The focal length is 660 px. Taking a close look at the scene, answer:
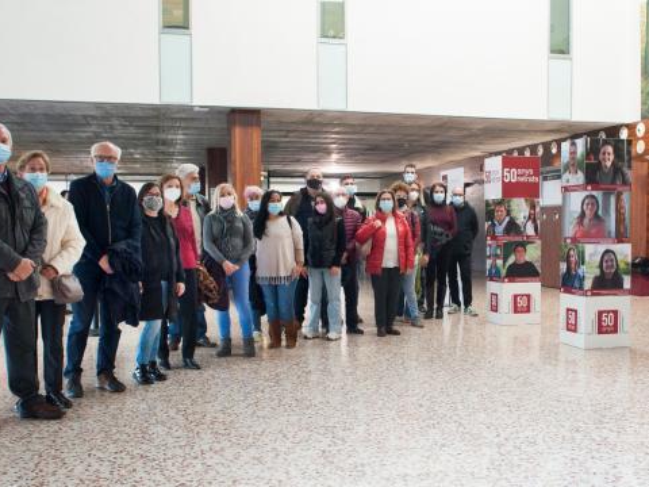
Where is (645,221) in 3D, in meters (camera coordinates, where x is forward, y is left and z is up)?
(10.98, -5.46, 0.38)

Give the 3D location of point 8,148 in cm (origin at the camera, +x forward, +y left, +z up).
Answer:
(393, 183, 55)

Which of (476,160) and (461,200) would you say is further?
(476,160)

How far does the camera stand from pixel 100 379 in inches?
189

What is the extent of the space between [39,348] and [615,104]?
380 inches

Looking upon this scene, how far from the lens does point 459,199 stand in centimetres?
864

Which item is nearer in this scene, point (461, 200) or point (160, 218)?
point (160, 218)

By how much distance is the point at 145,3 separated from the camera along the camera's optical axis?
9.51 meters

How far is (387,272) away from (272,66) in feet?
14.3

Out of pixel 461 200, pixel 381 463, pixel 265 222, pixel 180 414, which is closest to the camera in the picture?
pixel 381 463

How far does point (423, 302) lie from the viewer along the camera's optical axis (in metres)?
8.90

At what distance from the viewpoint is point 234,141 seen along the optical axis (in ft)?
33.8

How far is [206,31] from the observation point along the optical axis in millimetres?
9686

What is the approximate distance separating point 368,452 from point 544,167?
1133 cm

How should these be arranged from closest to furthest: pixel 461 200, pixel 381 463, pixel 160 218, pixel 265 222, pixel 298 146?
1. pixel 381 463
2. pixel 160 218
3. pixel 265 222
4. pixel 461 200
5. pixel 298 146

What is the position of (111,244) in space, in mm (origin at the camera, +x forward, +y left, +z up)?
(4550, 1440, -5)

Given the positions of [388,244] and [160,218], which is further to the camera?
[388,244]

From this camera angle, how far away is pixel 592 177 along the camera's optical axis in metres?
6.29

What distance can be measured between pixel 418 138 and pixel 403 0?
418 cm

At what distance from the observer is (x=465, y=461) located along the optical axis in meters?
3.24

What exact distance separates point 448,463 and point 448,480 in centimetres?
23

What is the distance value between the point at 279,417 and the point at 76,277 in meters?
1.63

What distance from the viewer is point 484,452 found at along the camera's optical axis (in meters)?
3.37
